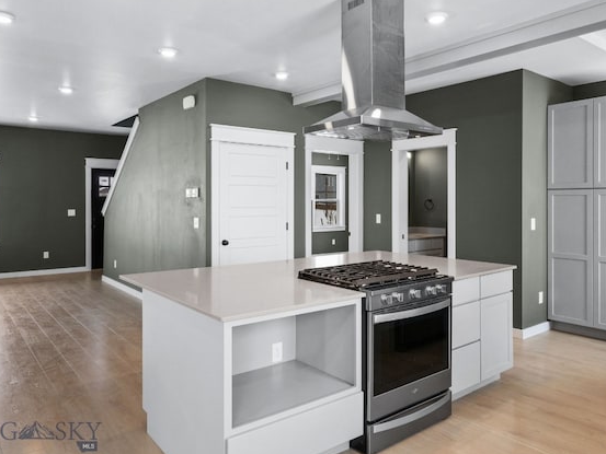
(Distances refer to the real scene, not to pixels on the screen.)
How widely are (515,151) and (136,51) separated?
11.7 feet

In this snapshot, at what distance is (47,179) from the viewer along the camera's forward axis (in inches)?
339

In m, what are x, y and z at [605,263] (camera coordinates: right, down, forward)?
(2.84, 0.34, 4.39)

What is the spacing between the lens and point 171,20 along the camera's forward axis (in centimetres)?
338

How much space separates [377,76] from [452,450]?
85.5 inches

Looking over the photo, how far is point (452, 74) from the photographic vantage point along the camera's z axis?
15.2 ft

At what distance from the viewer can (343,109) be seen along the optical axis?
10.1 feet

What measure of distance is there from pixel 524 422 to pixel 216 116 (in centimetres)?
384

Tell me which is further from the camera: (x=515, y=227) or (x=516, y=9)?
(x=515, y=227)

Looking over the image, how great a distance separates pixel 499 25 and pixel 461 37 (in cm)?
34

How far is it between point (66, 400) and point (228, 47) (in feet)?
9.49

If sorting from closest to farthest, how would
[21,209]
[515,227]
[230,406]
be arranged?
[230,406] < [515,227] < [21,209]

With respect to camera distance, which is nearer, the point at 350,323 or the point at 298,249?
the point at 350,323

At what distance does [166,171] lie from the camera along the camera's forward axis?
5805 millimetres

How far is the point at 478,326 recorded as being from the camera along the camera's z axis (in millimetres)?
3158

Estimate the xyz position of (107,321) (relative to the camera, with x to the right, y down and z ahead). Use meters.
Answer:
(-2.14, 1.03, 5.31)

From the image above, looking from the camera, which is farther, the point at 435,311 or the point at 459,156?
the point at 459,156

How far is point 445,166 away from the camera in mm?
7259

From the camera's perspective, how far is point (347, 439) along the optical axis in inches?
94.0

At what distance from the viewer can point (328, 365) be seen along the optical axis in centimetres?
261

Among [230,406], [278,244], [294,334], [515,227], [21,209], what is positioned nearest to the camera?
[230,406]

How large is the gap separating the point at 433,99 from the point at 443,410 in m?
3.57

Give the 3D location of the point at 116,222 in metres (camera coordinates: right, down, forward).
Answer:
(-2.87, -0.07, 7.46)
